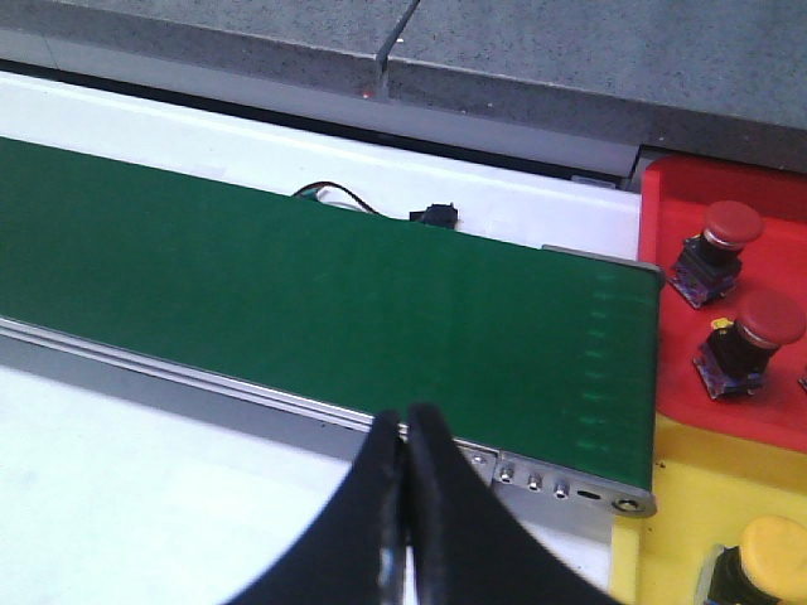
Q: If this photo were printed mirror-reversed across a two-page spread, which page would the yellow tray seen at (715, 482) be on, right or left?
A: left
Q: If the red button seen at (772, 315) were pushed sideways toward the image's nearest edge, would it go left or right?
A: right
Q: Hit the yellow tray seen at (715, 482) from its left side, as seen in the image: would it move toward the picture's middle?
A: no
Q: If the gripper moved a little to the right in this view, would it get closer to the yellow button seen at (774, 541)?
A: yes
